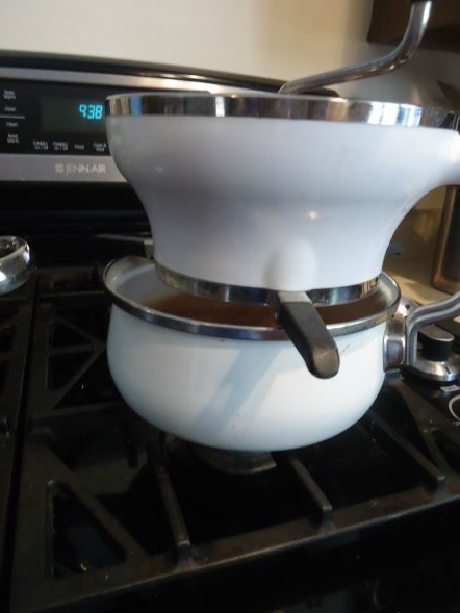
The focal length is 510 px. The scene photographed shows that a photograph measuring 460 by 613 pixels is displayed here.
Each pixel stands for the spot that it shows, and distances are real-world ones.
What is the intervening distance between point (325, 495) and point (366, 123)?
0.69ft

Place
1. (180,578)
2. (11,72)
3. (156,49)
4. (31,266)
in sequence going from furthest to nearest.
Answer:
(156,49), (11,72), (31,266), (180,578)

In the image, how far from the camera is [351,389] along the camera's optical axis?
1.01 feet

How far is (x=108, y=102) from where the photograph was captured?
0.28m

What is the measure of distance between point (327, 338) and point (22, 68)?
46 centimetres

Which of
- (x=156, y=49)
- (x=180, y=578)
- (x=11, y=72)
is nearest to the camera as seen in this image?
(x=180, y=578)

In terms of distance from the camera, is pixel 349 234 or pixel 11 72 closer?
pixel 349 234

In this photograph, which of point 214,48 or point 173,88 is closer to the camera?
point 173,88

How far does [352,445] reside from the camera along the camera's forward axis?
375 millimetres

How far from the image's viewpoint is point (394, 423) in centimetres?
40

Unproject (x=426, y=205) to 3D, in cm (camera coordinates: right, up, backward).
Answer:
(34, 18, -90)

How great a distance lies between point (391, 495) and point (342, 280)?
0.42 feet

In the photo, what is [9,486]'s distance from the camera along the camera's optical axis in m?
0.29

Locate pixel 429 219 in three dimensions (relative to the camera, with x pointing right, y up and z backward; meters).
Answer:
(0.35, 0.15, -0.90)

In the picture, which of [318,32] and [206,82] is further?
[318,32]

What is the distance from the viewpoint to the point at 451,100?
80cm

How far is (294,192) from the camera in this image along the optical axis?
0.81 ft

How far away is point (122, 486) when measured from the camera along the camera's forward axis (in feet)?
1.05

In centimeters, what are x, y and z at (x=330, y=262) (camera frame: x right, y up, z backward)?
(5, 2, -28)

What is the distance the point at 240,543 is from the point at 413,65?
32.1 inches

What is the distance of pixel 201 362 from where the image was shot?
11.3 inches

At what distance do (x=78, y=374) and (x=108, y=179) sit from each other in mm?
261

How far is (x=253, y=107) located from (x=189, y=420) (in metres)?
0.17
